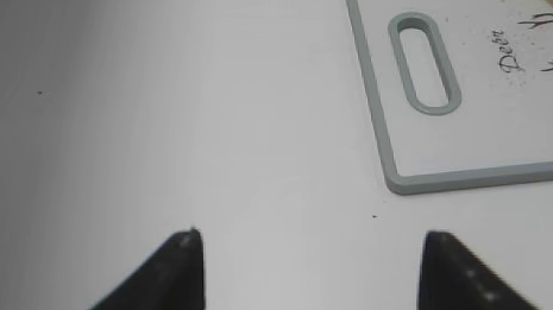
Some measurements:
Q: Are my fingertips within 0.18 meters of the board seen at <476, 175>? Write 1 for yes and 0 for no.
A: 0
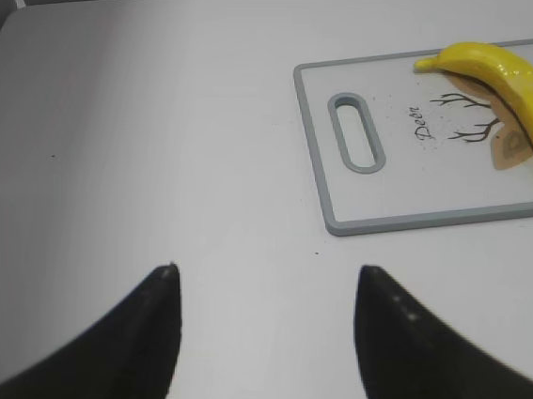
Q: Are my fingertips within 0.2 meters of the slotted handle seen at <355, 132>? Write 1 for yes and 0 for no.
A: 0
